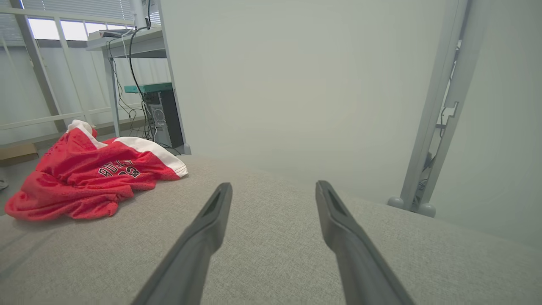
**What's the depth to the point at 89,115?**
2081mm

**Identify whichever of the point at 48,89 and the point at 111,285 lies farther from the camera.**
The point at 48,89

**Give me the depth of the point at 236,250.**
229mm

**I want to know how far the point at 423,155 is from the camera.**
504mm

